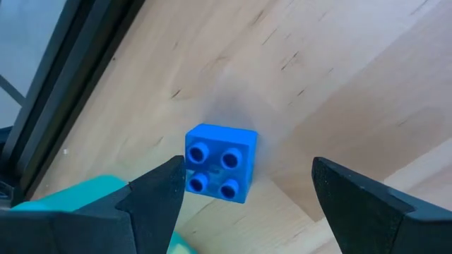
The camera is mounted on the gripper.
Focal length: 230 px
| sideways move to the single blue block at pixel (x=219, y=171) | 14mm to the left |
